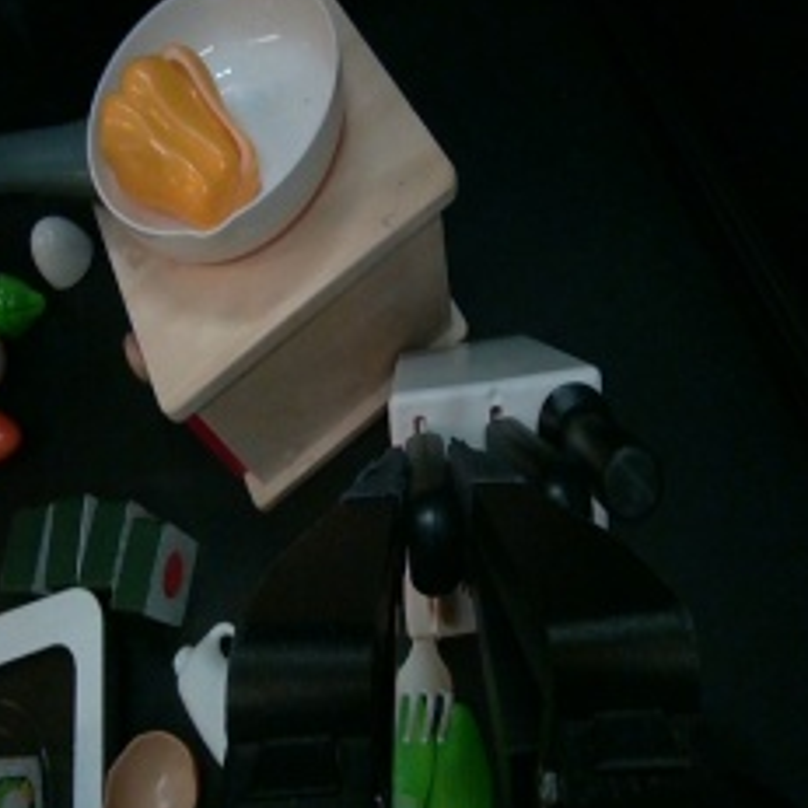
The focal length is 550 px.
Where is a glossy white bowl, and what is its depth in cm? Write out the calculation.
Pixel: (281, 82)
Opposite edges: (138, 26), (311, 199)
Apparent size = √((311 - 138)² + (199 - 26)²) = 245 px
Physical size ≈ 11.1 cm
Depth = focal length × physical size / apparent size = 550 × 11.1 / 245 = 24.9 cm
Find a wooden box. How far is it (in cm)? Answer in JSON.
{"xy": [302, 292], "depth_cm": 22.1}
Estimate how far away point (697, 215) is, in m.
0.320
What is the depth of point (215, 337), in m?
0.222
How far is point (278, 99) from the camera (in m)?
0.238
